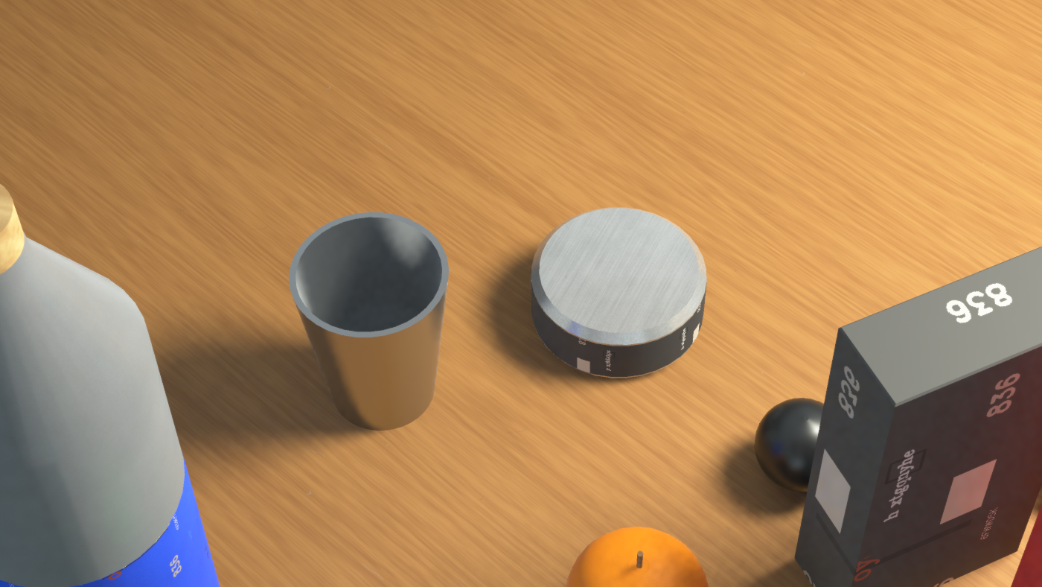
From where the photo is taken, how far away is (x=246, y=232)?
992 millimetres

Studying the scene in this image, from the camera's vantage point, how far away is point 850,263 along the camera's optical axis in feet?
3.193

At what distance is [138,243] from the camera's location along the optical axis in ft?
3.242

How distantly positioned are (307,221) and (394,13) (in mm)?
158

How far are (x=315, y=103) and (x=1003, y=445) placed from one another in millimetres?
441

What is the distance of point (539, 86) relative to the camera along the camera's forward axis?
1.052 meters

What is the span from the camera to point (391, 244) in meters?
0.891

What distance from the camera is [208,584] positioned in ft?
2.512

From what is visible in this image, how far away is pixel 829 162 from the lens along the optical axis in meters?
1.015

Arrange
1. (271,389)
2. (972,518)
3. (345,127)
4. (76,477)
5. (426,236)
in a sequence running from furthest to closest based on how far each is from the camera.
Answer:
(345,127)
(271,389)
(426,236)
(972,518)
(76,477)

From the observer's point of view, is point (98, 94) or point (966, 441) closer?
point (966, 441)

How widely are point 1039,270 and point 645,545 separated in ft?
0.650

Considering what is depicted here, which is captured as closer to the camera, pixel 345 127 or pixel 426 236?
pixel 426 236

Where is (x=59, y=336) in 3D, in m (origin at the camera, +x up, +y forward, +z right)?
(-0.014, 0.620, -0.149)

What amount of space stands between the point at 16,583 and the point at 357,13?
1.595ft

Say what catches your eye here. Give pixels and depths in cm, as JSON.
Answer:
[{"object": "ball", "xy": [789, 442], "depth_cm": 86.2}, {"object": "can", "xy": [618, 292], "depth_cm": 92.0}]

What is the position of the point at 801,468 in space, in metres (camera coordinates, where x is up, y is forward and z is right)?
(-0.078, 0.862, 0.126)

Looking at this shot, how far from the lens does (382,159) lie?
1.021 m
